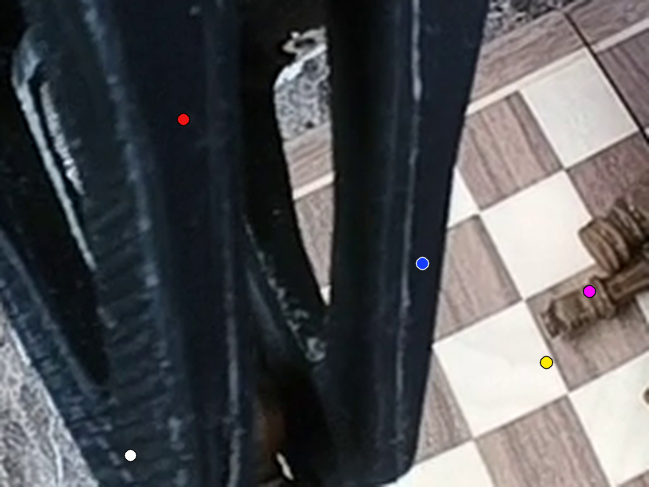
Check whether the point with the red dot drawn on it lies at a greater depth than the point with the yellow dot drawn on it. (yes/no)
no
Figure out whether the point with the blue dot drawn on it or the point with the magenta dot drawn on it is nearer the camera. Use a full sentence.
Of the point with the magenta dot drawn on it and the point with the blue dot drawn on it, the camera is closer to the point with the blue dot drawn on it.
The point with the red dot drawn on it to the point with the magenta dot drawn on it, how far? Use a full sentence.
The distance from the point with the red dot drawn on it to the point with the magenta dot drawn on it is 7.4 inches.
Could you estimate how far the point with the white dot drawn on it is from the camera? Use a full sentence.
In camera coordinates, the point with the white dot drawn on it has a depth of 3.0 inches.
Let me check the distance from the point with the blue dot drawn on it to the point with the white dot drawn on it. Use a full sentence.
The direct distance between the point with the blue dot drawn on it and the point with the white dot drawn on it works out to 1.3 inches.
